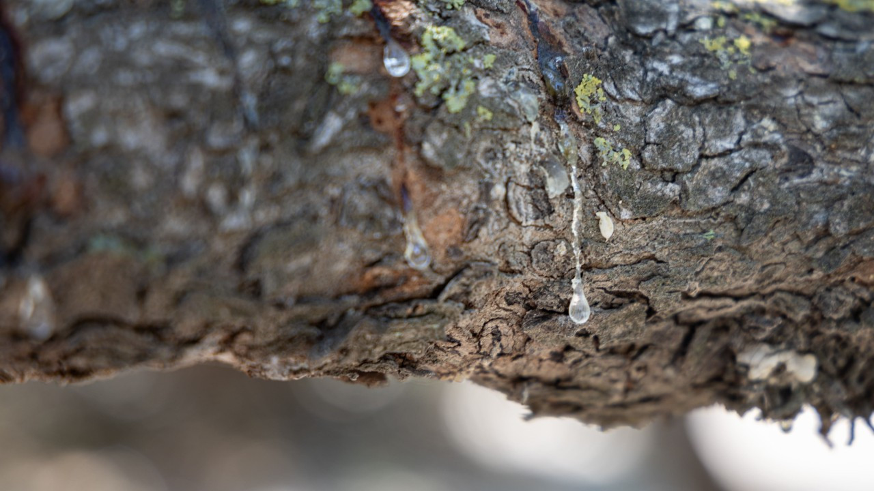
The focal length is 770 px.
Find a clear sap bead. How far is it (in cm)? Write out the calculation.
Position in the image: (416, 246)
Edges: (409, 217), (421, 270)
Size in pixels = √((421 - 409)² + (270 - 217)²) = 54 px
Physical size ≈ 1.2 cm
Depth = focal length × physical size / size in pixels = 770 × 1.2 / 54 = 17.1 cm
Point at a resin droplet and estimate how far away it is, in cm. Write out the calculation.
Position in the image: (37, 309)
Edges: (34, 275), (39, 340)
Size in pixels = √((39 - 34)² + (340 - 275)²) = 65 px
Physical size ≈ 1.3 cm
Depth = focal length × physical size / size in pixels = 770 × 1.3 / 65 = 15.4 cm
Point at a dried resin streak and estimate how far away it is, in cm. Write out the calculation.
Position in the image: (577, 281)
Edges: (561, 114), (582, 323)
Size in pixels = √((582 - 561)² + (323 - 114)²) = 210 px
Physical size ≈ 5.4 cm
Depth = focal length × physical size / size in pixels = 770 × 5.4 / 210 = 19.8 cm
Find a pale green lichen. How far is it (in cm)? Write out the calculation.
Position in the image: (444, 67)
Edges: (431, 25), (457, 112)
Size in pixels = √((457 - 431)² + (112 - 25)²) = 91 px
Physical size ≈ 2.1 cm
Depth = focal length × physical size / size in pixels = 770 × 2.1 / 91 = 17.8 cm
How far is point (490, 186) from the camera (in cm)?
18.2
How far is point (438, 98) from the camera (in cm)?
17.6
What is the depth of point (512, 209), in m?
0.185
